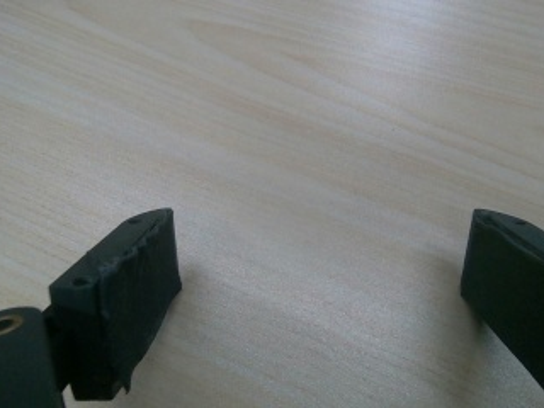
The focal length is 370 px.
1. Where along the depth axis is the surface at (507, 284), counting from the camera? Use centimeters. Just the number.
7.2
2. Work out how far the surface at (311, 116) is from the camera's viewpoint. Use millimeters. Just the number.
136
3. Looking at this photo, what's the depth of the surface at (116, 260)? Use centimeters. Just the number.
6.5
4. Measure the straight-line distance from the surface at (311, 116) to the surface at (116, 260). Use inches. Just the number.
3.6
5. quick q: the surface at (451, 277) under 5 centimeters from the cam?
No.
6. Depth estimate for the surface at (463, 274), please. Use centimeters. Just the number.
9.9
